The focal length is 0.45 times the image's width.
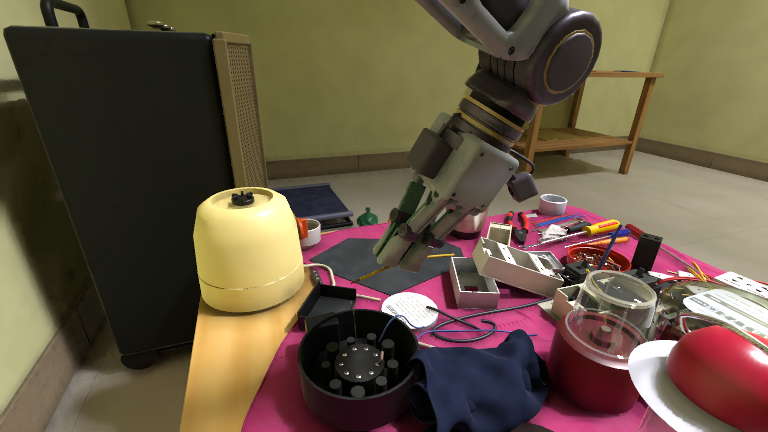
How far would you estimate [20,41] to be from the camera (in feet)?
1.772

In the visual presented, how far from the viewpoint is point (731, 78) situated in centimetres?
236.0

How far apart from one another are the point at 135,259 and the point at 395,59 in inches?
71.00

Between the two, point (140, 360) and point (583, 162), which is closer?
point (140, 360)

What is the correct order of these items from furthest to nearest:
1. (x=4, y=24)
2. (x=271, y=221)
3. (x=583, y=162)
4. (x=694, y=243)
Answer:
(x=583, y=162) → (x=694, y=243) → (x=4, y=24) → (x=271, y=221)

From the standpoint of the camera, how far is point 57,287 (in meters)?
0.801

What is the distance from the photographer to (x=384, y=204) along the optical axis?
70.31 inches

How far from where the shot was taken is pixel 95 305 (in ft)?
3.097

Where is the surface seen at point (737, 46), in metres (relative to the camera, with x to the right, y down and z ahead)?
(2.281, -1.094, 2.312)

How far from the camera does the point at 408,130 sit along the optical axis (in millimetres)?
2304

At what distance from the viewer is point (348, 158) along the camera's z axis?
2225mm

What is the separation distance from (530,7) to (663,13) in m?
3.400

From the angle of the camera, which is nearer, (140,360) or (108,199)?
(108,199)

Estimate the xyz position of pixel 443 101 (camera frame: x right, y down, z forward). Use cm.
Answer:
(38.4, -73.9, 231.2)

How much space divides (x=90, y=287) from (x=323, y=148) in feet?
4.652

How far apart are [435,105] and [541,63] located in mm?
2127

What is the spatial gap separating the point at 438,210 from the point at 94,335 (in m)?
1.032

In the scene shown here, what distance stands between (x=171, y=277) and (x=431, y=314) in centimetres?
56.2

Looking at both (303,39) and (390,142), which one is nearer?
(303,39)

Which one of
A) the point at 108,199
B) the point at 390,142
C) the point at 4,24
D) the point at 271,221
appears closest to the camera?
the point at 271,221

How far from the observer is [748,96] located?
2.292m

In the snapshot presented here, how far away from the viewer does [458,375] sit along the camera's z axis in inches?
15.41

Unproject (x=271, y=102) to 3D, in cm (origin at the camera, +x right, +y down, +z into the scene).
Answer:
(-61.5, -62.0, 195.8)
